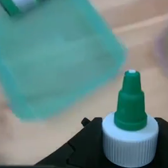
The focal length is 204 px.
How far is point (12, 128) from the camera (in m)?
0.35
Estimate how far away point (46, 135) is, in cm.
34.4
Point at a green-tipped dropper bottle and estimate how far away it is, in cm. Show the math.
Position in the image: (129, 127)
Edges: (103, 135), (157, 138)
Size in the image = sqrt((157 - 103)^2 + (138 - 135)^2) = 54 px
Real size: about 2.3 cm
Distance from the camera = focal length * real size / size in the image = 204 * 2.3 / 54 = 8.7 cm
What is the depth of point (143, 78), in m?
0.36
